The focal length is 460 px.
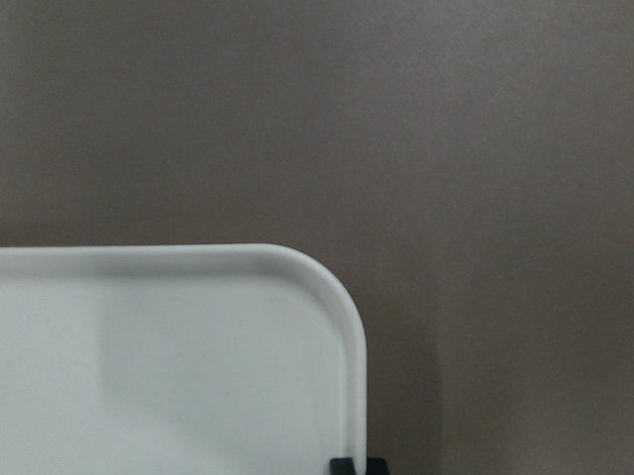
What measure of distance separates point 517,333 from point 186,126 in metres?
0.142

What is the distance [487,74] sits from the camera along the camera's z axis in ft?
0.537

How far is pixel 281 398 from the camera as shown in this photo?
0.161 m

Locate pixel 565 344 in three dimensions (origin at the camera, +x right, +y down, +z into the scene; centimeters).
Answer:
(8.4, 3.7, 15.6)

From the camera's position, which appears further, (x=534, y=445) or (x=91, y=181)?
(x=91, y=181)

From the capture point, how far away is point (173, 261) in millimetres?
166

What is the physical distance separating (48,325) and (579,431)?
193 millimetres

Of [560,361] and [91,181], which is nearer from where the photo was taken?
[560,361]

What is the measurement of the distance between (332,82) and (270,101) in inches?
0.94

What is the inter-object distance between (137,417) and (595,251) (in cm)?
17.1

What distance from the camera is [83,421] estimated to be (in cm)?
16.6

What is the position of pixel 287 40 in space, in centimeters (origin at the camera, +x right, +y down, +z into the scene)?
(-1.1, -7.4, 17.2)

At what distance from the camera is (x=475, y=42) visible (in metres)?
0.165

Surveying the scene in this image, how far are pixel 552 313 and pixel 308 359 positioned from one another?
85 mm

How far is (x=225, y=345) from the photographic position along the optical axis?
0.164m

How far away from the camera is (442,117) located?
16.4cm

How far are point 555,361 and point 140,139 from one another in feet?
0.560

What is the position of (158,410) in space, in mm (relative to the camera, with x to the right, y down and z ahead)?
(-58, 63, 165)

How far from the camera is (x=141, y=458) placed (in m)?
0.164

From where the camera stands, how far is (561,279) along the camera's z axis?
0.157 meters
